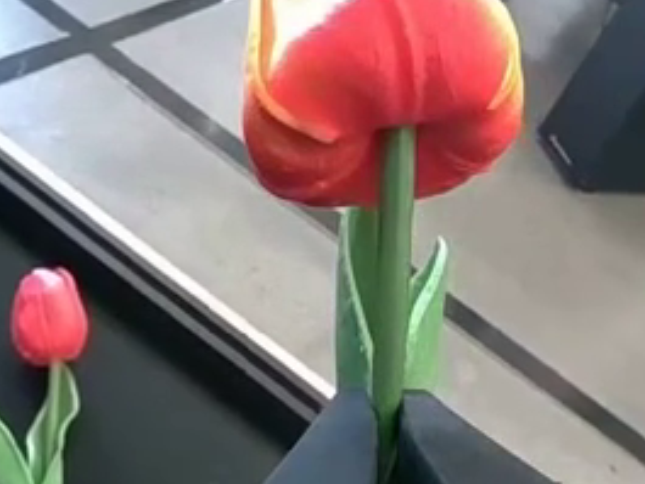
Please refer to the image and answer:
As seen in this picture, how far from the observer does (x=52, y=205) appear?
0.42 meters

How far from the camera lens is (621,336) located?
1.85m

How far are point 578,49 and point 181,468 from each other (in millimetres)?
2696

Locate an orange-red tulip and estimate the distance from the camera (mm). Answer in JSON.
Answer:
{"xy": [383, 74], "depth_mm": 95}

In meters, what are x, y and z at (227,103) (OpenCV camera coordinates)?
(-0.232, -0.336, 1.966)

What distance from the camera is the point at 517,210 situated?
2.06 meters

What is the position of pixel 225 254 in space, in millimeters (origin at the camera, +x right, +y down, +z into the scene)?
(-197, 26, 1609)

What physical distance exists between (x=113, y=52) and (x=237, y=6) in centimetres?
47.3

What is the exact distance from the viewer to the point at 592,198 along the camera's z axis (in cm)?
222.0

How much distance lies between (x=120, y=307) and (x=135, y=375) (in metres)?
0.04

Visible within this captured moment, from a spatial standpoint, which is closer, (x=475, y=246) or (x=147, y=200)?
(x=147, y=200)

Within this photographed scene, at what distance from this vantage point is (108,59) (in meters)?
1.93

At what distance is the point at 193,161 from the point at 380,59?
171.3 centimetres

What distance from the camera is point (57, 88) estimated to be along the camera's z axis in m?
1.80

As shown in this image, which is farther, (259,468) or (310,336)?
(310,336)

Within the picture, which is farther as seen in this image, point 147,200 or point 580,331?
point 580,331

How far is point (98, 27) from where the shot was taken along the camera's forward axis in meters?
2.00

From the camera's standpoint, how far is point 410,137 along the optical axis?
101 millimetres
